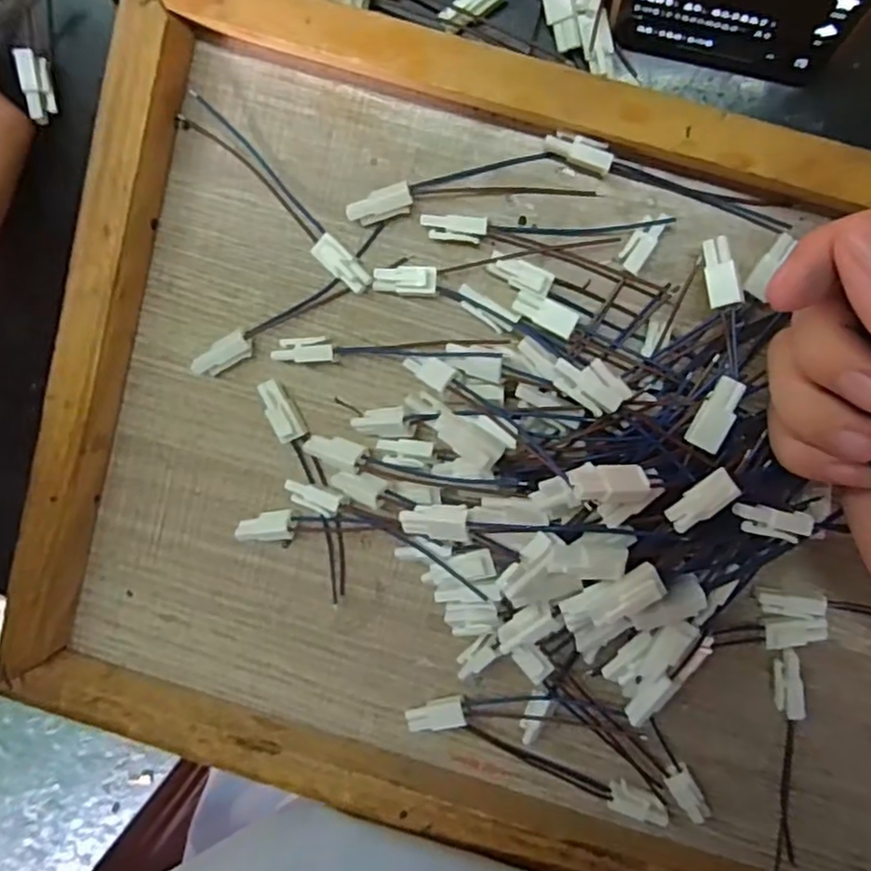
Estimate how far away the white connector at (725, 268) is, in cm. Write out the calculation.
Opposite edges: (710, 238), (728, 308)
True size: about 2.5 cm
Size in the image = sqrt((728 - 710)^2 + (308 - 238)^2) = 72 px
Focal length: about 670 px
Distance from the camera = focal length * true size / size in the image = 670 * 2.5 / 72 = 23.3 cm
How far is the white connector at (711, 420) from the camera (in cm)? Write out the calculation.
Opposite edges: (736, 379), (697, 449)
True size: about 2.7 cm
Size in the image = sqrt((736 - 697)^2 + (449 - 379)^2) = 80 px
Distance from the camera = focal length * true size / size in the image = 670 * 2.7 / 80 = 22.6 cm
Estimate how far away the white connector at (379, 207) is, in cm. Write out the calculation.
Opposite edges: (346, 217), (412, 195)
True size: about 2.7 cm
Size in the image = sqrt((412 - 346)^2 + (217 - 195)^2) = 70 px
Distance from the camera = focal length * true size / size in the image = 670 * 2.7 / 70 = 25.8 cm
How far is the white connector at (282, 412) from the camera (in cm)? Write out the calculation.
Opposite edges: (264, 381), (296, 442)
True size: about 2.8 cm
Size in the image = sqrt((296 - 264)^2 + (442 - 381)^2) = 69 px
Distance from the camera = focal length * true size / size in the image = 670 * 2.8 / 69 = 27.2 cm
